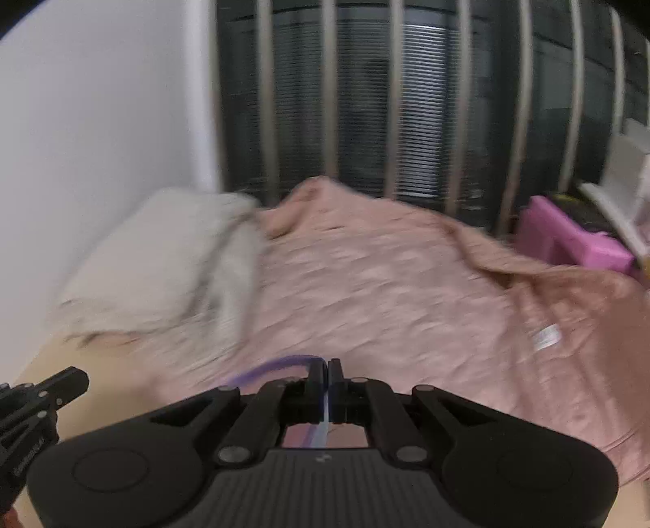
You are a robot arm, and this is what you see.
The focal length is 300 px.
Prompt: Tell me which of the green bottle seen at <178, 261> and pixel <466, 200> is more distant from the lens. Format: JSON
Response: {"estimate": null}

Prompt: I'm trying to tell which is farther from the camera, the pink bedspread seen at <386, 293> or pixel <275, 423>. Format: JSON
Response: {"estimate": "pink bedspread seen at <386, 293>"}

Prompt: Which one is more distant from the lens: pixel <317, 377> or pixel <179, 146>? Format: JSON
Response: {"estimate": "pixel <179, 146>"}

